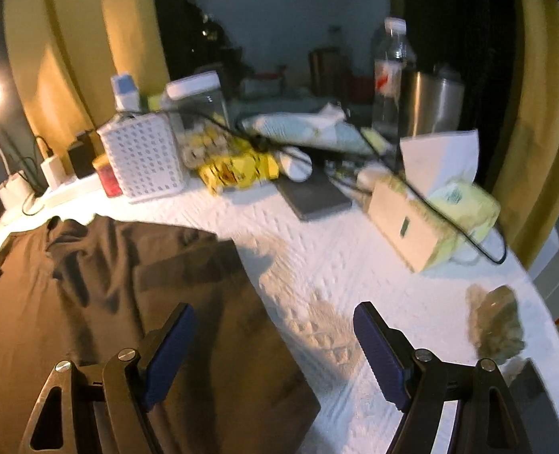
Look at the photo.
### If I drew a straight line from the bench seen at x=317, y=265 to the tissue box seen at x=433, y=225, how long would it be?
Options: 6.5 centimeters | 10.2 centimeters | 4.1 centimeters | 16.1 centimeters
10.2 centimeters

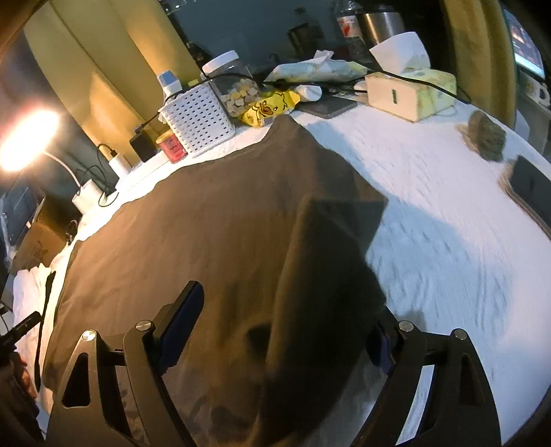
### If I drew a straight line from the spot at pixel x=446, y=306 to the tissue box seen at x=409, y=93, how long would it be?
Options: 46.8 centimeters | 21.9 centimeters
21.9 centimeters

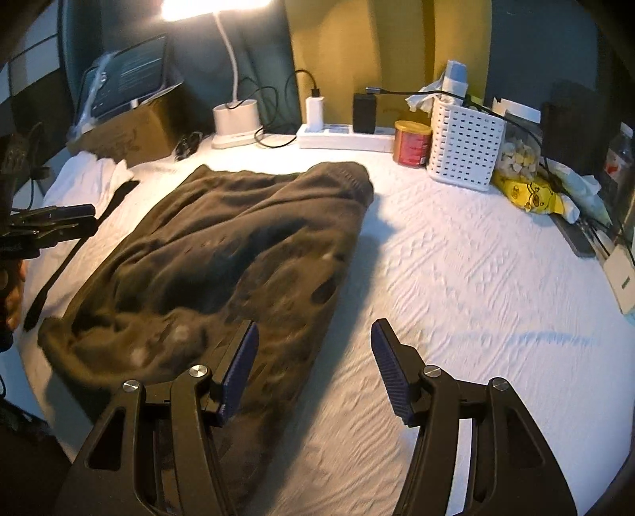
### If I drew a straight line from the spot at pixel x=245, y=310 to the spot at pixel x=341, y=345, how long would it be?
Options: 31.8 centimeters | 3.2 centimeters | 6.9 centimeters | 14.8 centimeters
6.9 centimeters

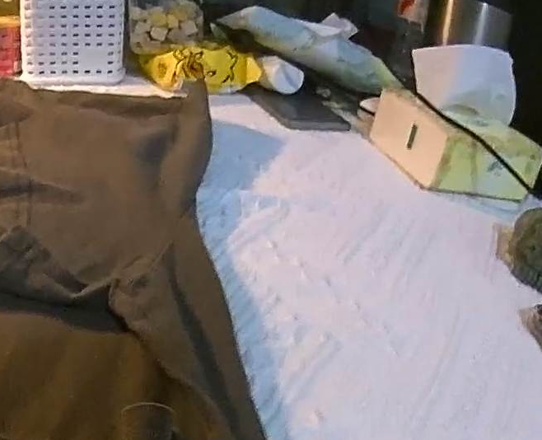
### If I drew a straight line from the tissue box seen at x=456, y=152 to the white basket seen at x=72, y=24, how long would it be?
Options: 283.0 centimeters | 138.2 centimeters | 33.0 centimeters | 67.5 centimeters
33.0 centimeters

